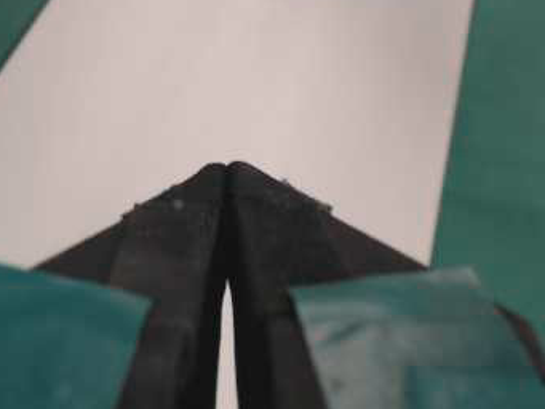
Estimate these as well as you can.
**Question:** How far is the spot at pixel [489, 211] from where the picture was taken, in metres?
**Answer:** ~0.444 metres

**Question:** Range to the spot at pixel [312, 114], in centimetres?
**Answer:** ~47.5 centimetres

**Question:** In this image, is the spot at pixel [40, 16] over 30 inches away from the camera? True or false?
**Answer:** false

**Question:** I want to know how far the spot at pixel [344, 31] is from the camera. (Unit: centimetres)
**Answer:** ~52.4 centimetres

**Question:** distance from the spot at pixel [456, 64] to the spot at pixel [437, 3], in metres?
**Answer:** ~0.053 metres

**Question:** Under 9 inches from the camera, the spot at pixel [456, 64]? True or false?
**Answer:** false

